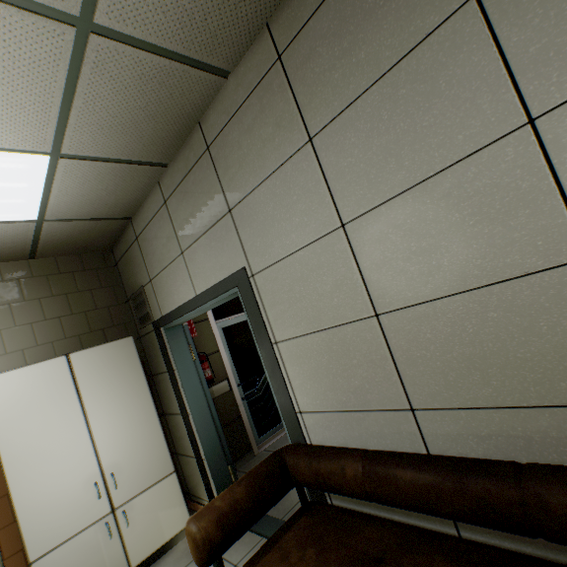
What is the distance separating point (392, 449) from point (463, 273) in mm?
1005

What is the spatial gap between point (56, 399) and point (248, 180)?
2.60m

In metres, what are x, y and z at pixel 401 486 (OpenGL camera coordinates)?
(0.54, -0.92, -1.41)

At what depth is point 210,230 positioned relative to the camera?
2.45m

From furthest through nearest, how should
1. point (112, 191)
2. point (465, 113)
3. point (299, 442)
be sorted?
point (112, 191)
point (299, 442)
point (465, 113)

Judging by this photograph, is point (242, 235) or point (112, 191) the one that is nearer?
point (242, 235)

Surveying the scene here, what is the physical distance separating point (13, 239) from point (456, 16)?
369cm

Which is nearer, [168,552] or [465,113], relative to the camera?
[465,113]

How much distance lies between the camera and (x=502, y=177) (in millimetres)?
1120

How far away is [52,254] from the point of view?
3616 millimetres

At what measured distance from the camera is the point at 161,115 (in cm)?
212

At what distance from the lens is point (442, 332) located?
1.36 m

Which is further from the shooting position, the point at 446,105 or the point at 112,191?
the point at 112,191

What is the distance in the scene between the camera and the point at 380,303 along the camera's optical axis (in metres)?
1.55

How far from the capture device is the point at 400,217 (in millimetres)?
1402

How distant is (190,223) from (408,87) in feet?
6.16

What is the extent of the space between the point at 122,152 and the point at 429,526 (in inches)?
119

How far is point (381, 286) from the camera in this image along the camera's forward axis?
5.01 feet

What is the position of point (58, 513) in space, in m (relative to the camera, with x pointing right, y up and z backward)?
(-1.86, -1.90, -2.63)

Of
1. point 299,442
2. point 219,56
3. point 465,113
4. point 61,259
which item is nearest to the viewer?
point 465,113

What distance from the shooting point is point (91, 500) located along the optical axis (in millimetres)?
2788

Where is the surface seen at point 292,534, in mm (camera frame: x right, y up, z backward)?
(54, -1474, -1833)

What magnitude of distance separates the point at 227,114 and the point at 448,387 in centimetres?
203
